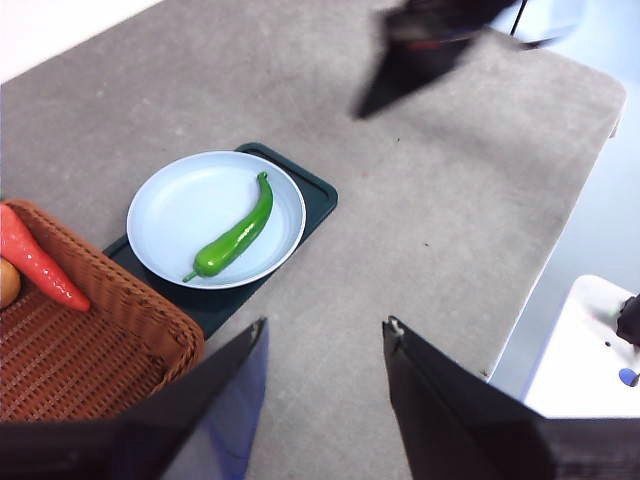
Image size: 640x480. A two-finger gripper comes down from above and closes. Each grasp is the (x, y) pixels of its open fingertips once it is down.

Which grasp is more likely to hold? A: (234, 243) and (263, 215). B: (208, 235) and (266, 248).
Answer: B

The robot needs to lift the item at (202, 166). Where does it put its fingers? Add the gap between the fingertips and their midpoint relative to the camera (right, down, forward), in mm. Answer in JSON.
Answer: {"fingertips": [[227, 222], [264, 246]], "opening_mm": 57, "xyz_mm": [-97, -8, 537]}

